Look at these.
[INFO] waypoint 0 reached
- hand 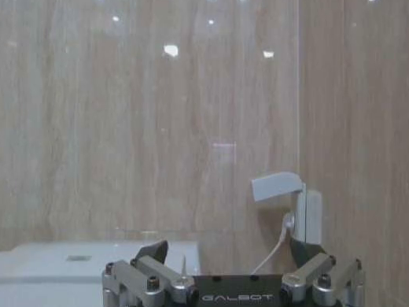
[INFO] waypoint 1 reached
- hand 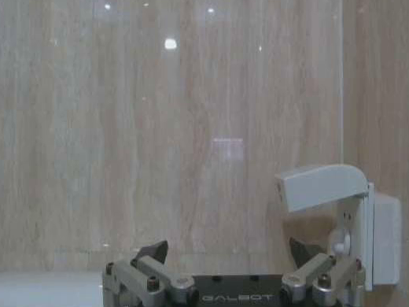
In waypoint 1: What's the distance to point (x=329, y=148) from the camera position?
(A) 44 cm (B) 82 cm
A
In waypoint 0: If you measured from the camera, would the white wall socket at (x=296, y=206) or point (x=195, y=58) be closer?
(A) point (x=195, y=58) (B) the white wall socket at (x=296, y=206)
B
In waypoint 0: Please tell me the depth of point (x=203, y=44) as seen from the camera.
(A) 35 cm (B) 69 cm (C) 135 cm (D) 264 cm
B
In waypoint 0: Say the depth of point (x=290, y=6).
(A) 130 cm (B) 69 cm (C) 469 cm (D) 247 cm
B
